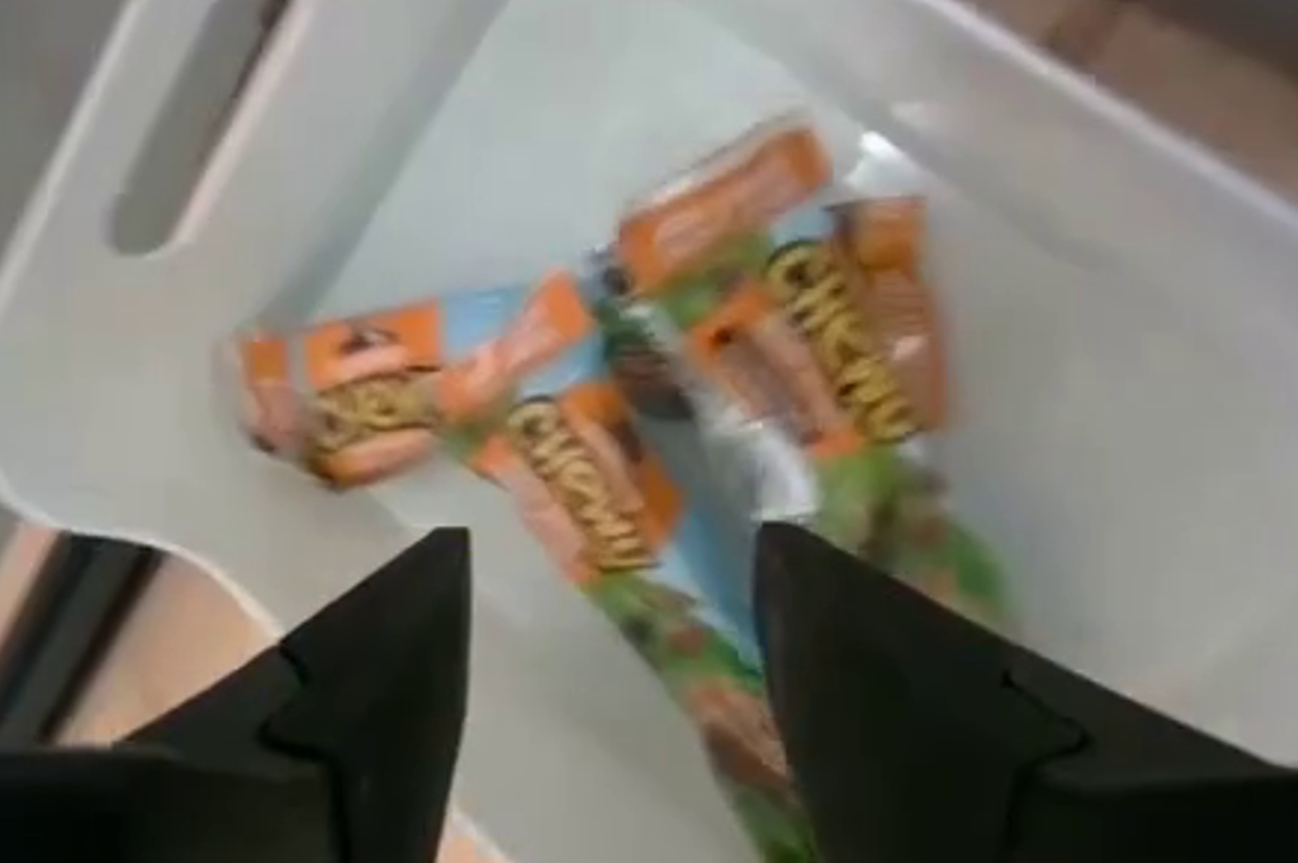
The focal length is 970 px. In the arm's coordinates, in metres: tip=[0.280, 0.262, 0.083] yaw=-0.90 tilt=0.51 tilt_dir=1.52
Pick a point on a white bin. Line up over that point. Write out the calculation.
White bin: pixel (138, 427)
Where the gripper would land: (727, 508)
Offset right in the picture ≈ -0.100 m
Offset up in the picture ≈ 0.014 m
Picture right, in the arm's axes = (cos(yaw), sin(yaw)) = (cos(-0.90), sin(-0.90)) = (0.622, -0.783)
Picture up, in the arm's axes = (-sin(yaw), cos(yaw)) = (0.783, 0.622)
Move = offset right × picture right + offset up × picture up = -0.100 × (0.622, -0.783) + 0.014 × (0.783, 0.622) = (-0.051, 0.087) m
New position = tip + move = (0.280, 0.262) + (-0.051, 0.087) = (0.229, 0.349) m
Distance to move = √((-0.051)² + 0.087²) = 0.101 m
Lined up to begin with (within 0.02 m)? 0.101 ≥ 0.02, so no
